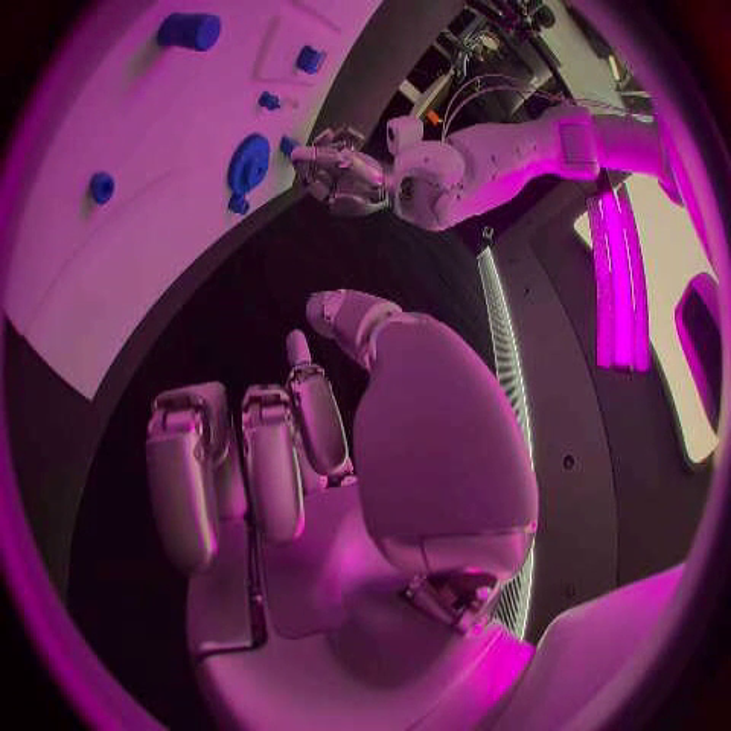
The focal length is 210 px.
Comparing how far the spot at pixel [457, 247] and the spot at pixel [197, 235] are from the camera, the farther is the spot at pixel [457, 247].
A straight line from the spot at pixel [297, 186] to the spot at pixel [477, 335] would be 1.64 m long.
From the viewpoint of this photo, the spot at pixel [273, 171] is 0.23 m away.
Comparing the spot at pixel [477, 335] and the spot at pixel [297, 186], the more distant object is the spot at pixel [477, 335].
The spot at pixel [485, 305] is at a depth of 1.95 m.
